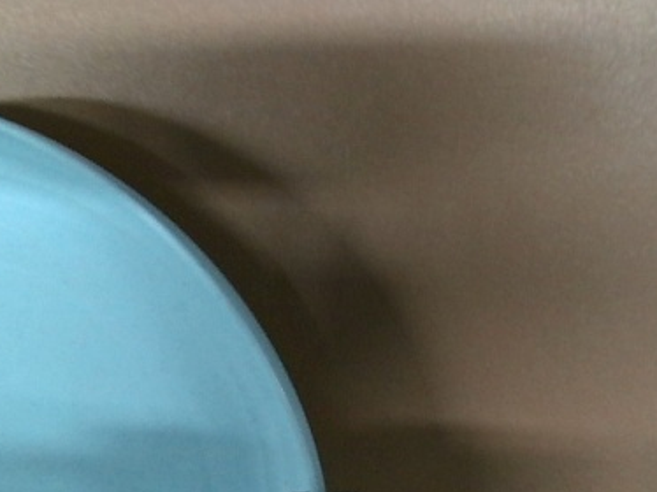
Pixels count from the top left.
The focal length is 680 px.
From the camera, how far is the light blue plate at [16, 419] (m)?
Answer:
0.185 meters
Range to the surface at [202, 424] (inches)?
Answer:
6.8 inches
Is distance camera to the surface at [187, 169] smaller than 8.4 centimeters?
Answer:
no
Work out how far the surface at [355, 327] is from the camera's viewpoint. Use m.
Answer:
0.157 meters
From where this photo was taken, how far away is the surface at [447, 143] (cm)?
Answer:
14.3 centimeters
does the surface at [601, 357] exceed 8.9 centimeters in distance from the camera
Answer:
yes
